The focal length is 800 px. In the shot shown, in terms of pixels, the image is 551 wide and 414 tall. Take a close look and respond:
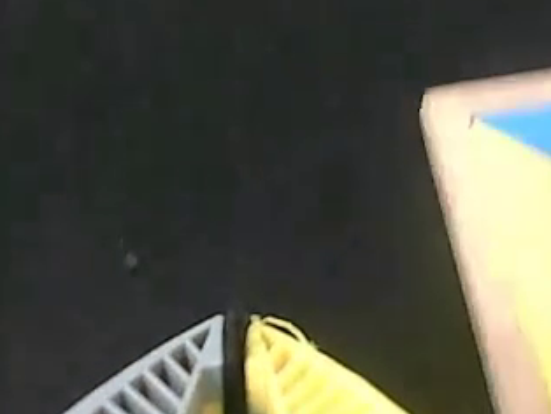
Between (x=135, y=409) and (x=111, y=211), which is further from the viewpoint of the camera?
(x=111, y=211)

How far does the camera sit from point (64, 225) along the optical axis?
0.217 metres

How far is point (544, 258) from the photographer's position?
0.203 m

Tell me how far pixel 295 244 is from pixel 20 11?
12.2cm

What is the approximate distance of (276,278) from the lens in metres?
0.206

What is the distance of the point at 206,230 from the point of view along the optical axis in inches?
8.41

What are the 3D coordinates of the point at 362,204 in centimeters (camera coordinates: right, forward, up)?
(2.3, 21.5, 0.1)

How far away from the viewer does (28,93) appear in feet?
0.784

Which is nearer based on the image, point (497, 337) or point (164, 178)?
point (497, 337)

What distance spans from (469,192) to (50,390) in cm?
11.9

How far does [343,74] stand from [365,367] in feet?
0.290

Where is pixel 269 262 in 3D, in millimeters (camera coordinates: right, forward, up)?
(-2, 208, -14)

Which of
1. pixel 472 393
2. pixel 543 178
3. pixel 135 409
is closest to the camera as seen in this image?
pixel 135 409

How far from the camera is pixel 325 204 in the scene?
0.215m

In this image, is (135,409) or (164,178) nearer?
(135,409)

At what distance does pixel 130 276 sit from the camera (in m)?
0.209

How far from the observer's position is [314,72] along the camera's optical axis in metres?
0.236

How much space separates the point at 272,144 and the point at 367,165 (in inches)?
1.08

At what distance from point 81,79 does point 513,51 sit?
0.129m

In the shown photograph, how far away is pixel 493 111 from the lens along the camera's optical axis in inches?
8.88

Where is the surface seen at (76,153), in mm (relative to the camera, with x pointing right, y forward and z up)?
(-57, 228, 15)

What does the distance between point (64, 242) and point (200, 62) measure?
0.225ft

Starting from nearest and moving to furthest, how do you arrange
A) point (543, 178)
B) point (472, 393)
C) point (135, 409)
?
point (135, 409), point (472, 393), point (543, 178)
